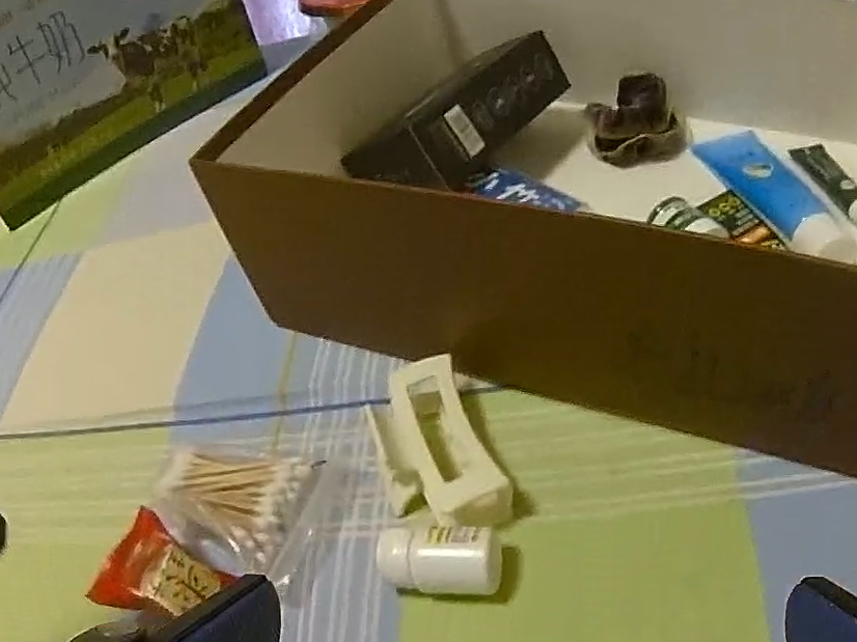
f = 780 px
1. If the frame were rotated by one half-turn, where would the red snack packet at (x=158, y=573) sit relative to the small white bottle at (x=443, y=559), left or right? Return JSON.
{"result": "right"}
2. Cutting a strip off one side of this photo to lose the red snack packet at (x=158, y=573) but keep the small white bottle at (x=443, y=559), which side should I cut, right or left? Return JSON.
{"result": "left"}
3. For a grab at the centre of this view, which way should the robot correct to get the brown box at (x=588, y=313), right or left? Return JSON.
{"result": "right"}
